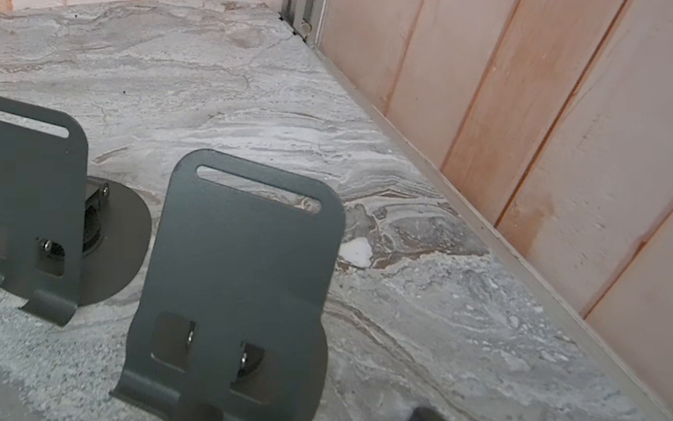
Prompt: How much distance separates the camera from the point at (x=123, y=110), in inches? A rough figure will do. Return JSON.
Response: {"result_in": 13}

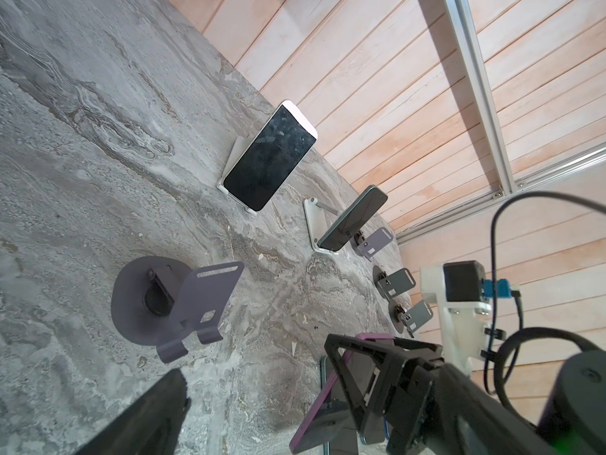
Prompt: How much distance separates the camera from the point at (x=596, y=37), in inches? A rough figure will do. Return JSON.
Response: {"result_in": 20}

